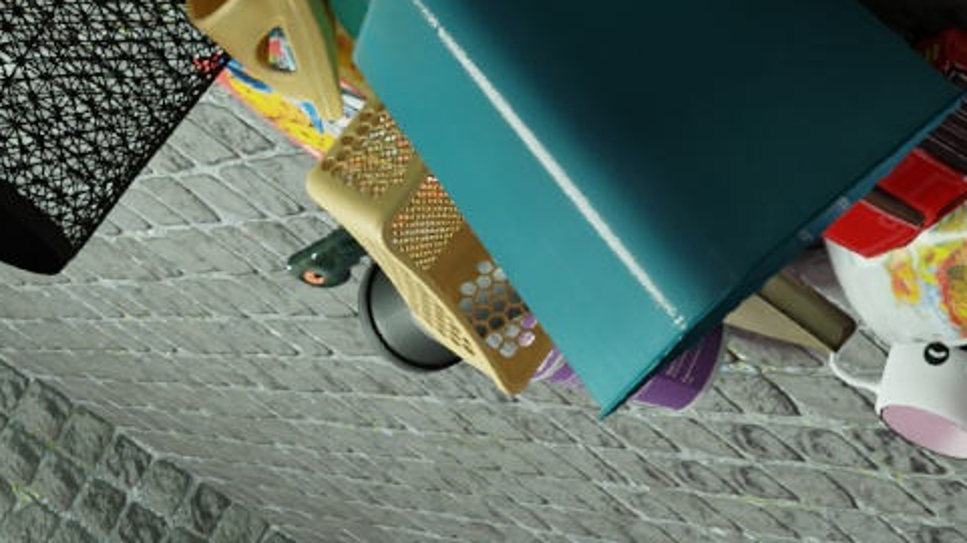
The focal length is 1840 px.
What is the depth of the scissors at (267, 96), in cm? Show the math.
Edge pixels: (221, 81), (356, 82)
True size across the line of sight ≈ 9.1 cm
Size in the image = √((356 - 221)² + (82 - 81)²) = 135 px
Depth = focal length × true size / size in the image = 1840 × 9.1 / 135 = 124.0 cm
